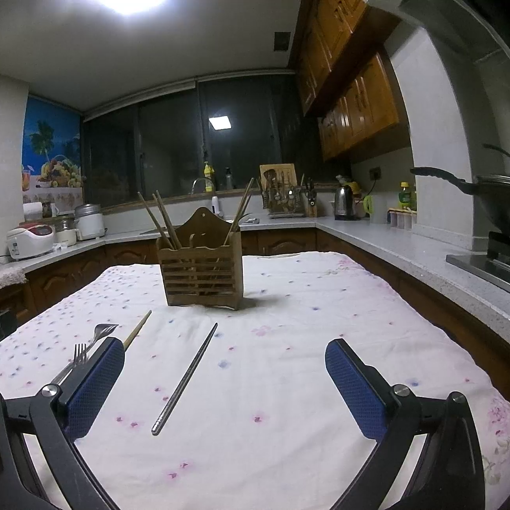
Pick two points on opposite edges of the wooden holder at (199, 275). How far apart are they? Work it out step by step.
Physical size ≈ 19.1 cm
Edge pixels: (197, 209), (201, 304)
Apparent size = √((201 - 197)² + (304 - 209)²) = 95 px
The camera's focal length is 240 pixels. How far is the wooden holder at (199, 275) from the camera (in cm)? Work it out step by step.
Distance = focal length · physical size / apparent size = 240 · 19.1 / 95 = 48.3 cm
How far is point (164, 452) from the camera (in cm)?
15.7
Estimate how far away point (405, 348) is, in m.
0.23
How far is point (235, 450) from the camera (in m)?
0.16
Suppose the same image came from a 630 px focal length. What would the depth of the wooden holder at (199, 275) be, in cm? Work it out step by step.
Distance = focal length · physical size / apparent size = 630 · 19.1 / 95 = 126.7 cm
